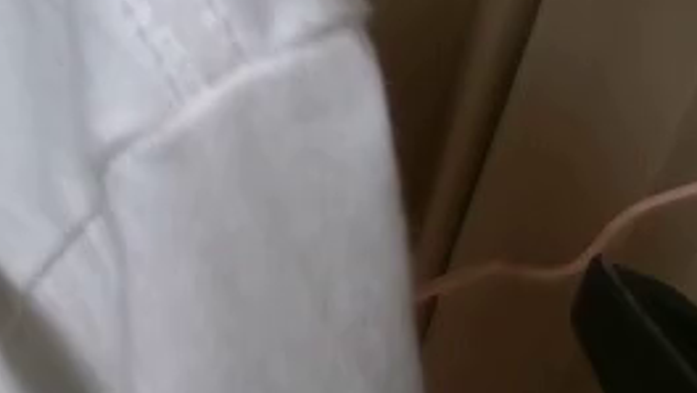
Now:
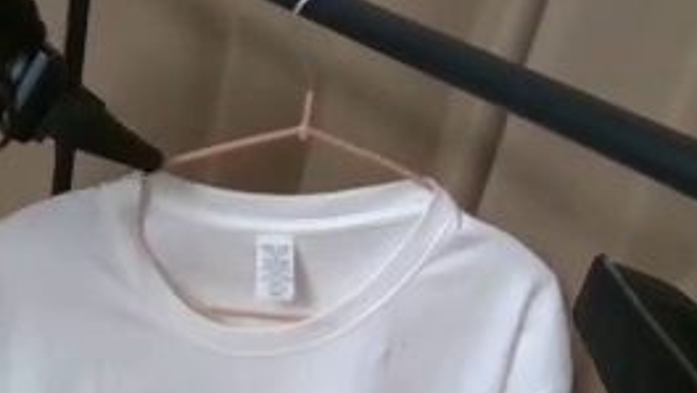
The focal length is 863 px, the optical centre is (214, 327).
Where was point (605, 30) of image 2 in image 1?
out of view
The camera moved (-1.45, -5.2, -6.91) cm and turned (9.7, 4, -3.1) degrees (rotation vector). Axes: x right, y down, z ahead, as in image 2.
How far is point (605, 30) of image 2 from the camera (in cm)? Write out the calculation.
In image 1: out of view, so can't triangulate
Depth by eye ≈ 64.7 cm
